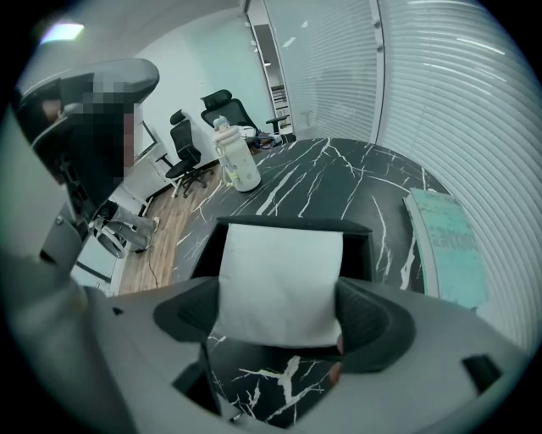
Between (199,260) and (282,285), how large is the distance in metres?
0.128

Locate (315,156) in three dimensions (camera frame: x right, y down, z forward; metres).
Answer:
(0.136, -0.201, 0.401)

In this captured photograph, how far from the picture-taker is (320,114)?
2.437 feet

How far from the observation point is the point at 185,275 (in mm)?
237

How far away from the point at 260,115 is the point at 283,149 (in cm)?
213.4

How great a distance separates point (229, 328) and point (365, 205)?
302mm

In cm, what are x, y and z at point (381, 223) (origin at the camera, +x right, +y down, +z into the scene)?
(21.0, 1.6, 21.0)

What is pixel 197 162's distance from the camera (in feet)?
5.789

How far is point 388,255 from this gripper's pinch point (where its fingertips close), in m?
0.215

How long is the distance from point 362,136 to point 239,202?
0.664 meters

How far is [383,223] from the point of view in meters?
0.208

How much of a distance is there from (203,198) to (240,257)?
399 mm

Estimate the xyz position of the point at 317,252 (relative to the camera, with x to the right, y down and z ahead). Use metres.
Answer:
(0.027, 0.024, 0.078)

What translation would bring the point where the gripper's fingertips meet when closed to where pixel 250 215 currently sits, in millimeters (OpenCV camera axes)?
(-53, -52, 188)

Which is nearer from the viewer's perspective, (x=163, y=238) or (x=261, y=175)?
(x=261, y=175)

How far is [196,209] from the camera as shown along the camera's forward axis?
375mm

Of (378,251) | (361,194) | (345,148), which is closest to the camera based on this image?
(378,251)

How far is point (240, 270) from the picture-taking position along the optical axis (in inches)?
3.11

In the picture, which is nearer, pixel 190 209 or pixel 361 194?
pixel 361 194

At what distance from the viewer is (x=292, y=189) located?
1.059 feet

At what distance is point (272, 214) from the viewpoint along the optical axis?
286 mm

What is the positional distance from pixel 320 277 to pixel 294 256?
21mm

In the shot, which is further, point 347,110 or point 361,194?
point 347,110

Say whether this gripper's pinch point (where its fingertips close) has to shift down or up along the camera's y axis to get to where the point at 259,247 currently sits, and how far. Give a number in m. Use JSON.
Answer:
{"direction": "up", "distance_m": 0.032}

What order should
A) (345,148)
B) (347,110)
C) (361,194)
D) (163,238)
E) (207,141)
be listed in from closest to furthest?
(361,194), (345,148), (347,110), (163,238), (207,141)

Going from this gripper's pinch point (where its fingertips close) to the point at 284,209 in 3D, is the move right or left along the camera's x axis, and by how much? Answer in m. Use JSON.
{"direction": "right", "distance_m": 0.028}

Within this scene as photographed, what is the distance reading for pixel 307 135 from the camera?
1081 mm
